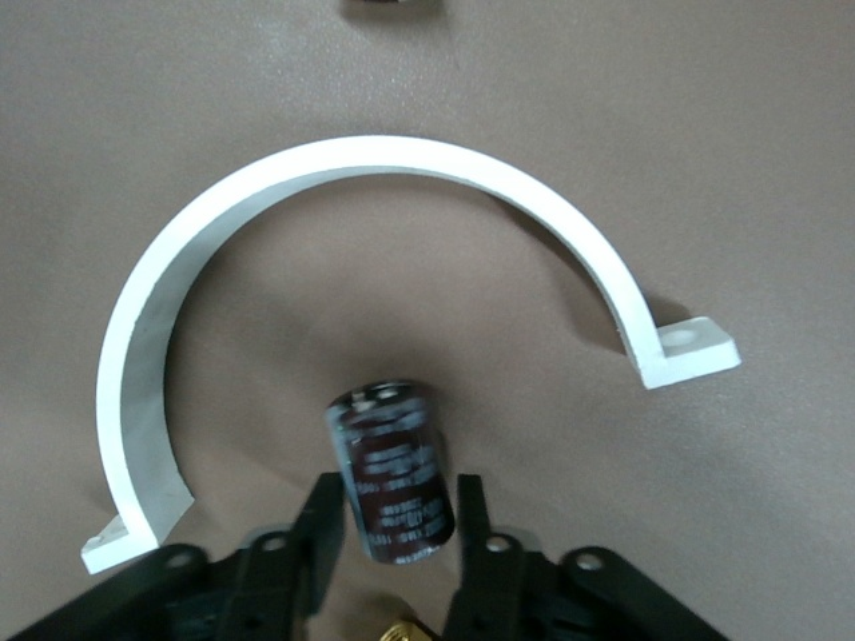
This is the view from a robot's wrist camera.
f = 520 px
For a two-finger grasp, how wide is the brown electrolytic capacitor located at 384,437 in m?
0.028
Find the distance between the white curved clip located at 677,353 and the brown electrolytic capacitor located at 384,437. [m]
0.083
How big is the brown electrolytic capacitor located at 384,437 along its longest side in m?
0.052
